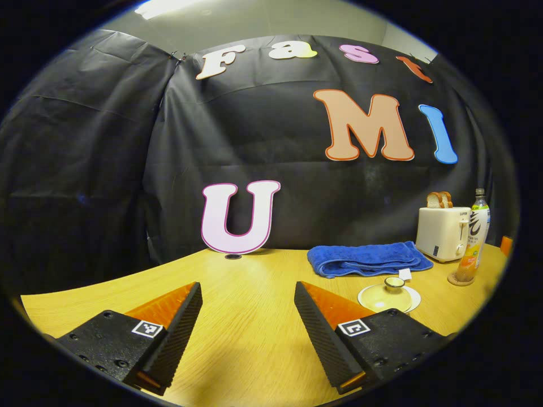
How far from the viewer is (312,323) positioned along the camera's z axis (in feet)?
0.290

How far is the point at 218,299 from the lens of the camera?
0.275 metres

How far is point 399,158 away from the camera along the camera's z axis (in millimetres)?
522

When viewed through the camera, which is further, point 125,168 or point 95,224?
point 125,168

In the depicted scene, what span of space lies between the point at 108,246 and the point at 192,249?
365mm

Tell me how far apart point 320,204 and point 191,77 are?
0.946m

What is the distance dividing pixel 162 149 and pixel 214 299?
714 millimetres

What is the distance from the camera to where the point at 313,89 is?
0.559 metres

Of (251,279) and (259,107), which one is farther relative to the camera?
(259,107)

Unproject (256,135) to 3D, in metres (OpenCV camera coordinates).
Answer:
(-0.051, -0.290, 0.639)

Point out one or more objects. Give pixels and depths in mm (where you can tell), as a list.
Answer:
- folded blue towel (367, 259): 401 mm
- bottle (473, 237)
- pale yellow teacup (388, 296)

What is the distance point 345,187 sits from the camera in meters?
0.591

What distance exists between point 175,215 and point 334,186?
2.045ft

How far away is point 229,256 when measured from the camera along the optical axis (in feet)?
1.815

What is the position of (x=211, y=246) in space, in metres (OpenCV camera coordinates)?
(-0.211, 0.175, 0.605)

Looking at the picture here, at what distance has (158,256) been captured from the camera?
66.1 centimetres

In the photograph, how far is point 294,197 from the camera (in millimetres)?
640

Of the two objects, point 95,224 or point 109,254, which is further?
point 109,254
